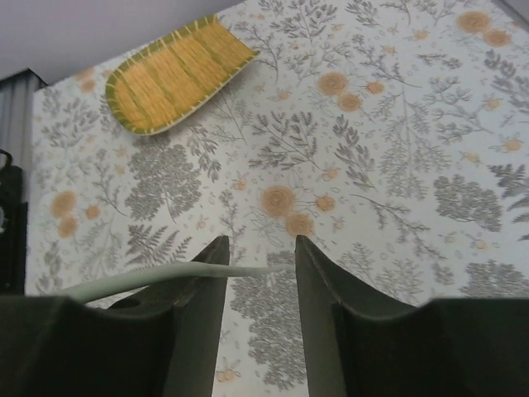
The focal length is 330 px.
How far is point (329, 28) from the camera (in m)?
0.477
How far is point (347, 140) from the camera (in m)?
0.392
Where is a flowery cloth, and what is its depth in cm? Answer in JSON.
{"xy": [369, 136], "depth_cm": 38.7}
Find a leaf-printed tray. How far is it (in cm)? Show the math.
Position in the image: (166, 80)
Opposite edges: (114, 116), (234, 36)
Apparent size = sqrt((234 - 114)**2 + (116 - 36)**2) = 144 px
Physical size ~ 20.8 cm
Depth = focal length * physical size / apparent size = 330 * 20.8 / 144 = 47.7 cm
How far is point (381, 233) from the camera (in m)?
0.337
